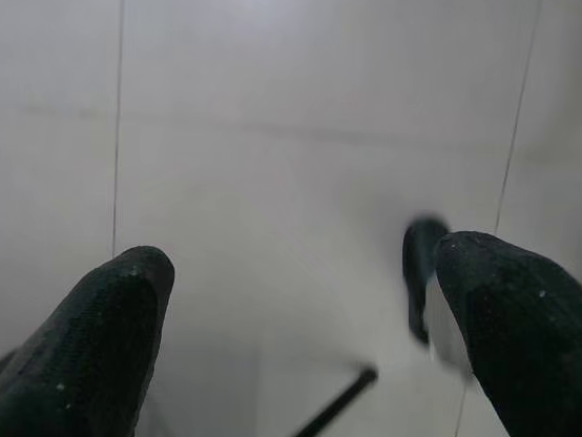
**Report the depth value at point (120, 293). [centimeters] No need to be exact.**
It's roughly 7 cm from the lens.

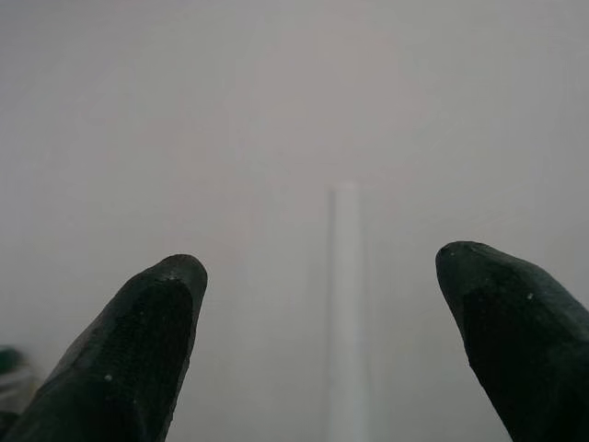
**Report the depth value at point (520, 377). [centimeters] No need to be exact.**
It's roughly 7 cm from the lens.

